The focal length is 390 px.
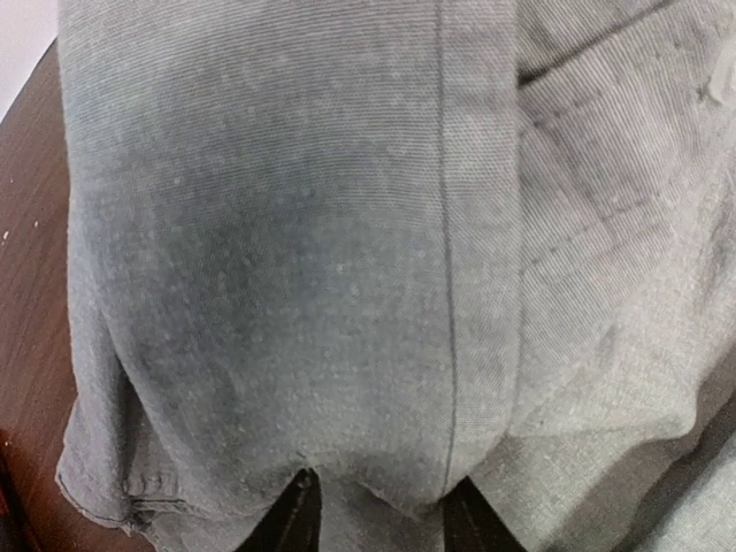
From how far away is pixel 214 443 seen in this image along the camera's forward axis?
88 millimetres

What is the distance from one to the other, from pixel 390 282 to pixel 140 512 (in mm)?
130

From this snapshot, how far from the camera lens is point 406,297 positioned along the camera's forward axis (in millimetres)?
73

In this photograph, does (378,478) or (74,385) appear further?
(74,385)

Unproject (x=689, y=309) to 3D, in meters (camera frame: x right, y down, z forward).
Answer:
(0.085, 0.006, 0.082)

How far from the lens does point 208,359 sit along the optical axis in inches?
3.14

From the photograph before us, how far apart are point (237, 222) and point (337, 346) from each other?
3.2 centimetres

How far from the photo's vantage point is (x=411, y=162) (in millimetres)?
63

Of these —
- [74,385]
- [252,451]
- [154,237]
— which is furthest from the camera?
[74,385]

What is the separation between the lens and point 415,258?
70 millimetres

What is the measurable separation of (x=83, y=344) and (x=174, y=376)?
2.9 centimetres

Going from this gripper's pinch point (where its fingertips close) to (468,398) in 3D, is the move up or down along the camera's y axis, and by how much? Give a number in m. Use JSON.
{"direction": "up", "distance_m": 0.029}

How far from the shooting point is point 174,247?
0.226 feet

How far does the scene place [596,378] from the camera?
0.085 m

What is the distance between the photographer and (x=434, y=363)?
0.250ft

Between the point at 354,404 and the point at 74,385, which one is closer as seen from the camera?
the point at 354,404

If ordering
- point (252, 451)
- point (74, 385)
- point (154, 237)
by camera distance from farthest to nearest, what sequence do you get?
point (74, 385) > point (252, 451) > point (154, 237)

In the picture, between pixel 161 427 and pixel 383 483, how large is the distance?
0.198 feet

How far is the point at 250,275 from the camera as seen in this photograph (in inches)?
2.88

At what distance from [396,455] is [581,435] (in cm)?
4.9

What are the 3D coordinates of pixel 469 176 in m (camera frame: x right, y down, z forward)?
(0.016, -0.019, 0.063)

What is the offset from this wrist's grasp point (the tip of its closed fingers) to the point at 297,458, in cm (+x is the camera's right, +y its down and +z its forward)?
(-2.2, -0.8, 0.0)

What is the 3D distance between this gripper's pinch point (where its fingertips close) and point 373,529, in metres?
0.016

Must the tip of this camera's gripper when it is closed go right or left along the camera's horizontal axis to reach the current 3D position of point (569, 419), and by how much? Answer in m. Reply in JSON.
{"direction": "right", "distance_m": 0.048}

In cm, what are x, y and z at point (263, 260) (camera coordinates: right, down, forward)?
(-2.2, -0.5, 7.2)

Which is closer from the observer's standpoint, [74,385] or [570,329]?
[570,329]

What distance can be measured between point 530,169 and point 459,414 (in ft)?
0.173
